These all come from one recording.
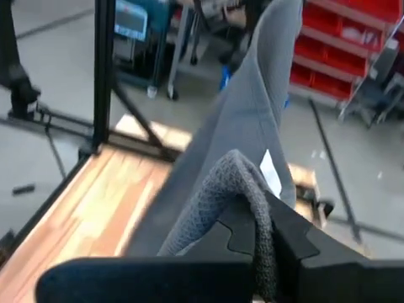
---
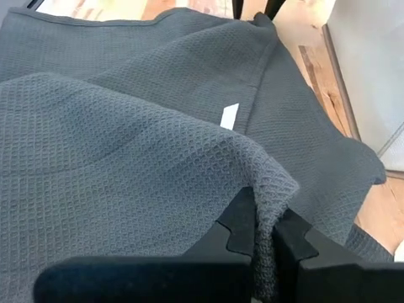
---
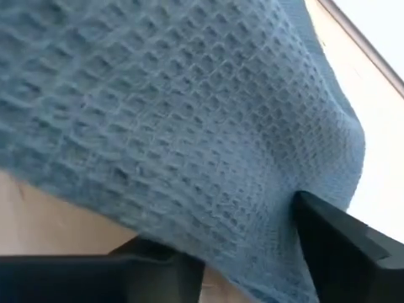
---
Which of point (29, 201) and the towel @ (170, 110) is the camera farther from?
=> point (29, 201)
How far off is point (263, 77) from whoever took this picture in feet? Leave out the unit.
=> 0.3
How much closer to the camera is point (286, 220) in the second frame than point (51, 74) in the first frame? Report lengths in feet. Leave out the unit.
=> 8.6
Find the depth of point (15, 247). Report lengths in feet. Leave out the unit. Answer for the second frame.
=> 0.5
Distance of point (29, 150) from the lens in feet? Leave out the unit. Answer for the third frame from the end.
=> 6.4
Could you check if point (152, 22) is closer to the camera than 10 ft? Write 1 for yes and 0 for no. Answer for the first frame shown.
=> 1
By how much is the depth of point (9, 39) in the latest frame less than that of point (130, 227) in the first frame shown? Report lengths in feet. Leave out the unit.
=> 2.1
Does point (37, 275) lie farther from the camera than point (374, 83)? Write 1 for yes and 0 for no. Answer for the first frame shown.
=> 0
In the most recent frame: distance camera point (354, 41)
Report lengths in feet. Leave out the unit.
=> 0.7
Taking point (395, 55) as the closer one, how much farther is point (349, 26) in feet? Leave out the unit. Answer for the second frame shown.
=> 0.3
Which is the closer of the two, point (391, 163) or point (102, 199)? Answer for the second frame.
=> point (102, 199)
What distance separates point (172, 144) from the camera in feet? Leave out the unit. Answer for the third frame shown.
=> 0.2
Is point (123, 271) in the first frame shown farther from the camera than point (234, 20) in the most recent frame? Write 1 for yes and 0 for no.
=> 0
